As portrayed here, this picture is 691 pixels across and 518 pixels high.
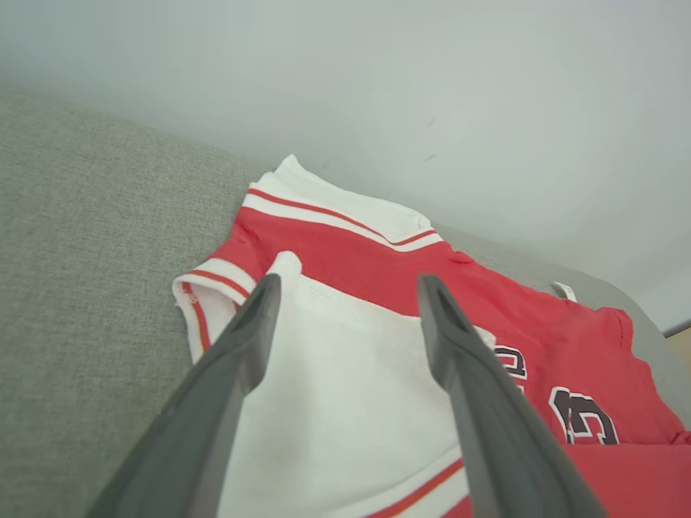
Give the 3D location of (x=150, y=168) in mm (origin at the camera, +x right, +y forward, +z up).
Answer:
(-104, 189, 49)

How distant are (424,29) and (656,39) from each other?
0.27m

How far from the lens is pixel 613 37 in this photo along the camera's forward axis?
0.36 metres

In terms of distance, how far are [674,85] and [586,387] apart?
16.45 inches

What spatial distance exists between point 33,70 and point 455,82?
15.27 inches

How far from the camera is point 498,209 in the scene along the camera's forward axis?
51.8 cm

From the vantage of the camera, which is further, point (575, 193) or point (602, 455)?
point (575, 193)

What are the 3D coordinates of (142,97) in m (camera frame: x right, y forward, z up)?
(-0.187, 0.324, 0.149)

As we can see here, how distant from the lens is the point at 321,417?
13.3 cm

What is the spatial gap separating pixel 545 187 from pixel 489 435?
53.2 cm

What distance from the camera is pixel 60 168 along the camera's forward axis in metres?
0.16

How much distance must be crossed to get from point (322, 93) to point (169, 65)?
0.14 metres

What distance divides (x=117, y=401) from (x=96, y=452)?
1.6 cm

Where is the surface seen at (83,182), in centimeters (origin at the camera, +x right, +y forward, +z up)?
(-12.0, 15.9, 3.5)

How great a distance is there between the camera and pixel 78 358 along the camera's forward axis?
111 millimetres

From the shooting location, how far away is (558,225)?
57.1 cm

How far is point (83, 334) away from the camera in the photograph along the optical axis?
0.12m

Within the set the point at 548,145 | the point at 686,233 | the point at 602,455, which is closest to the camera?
the point at 602,455

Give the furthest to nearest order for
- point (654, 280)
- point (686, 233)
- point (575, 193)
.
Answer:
point (654, 280) > point (686, 233) > point (575, 193)

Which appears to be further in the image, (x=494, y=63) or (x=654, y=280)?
(x=654, y=280)

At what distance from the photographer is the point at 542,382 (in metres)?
0.21

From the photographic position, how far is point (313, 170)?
0.42 meters

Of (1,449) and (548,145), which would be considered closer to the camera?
(1,449)
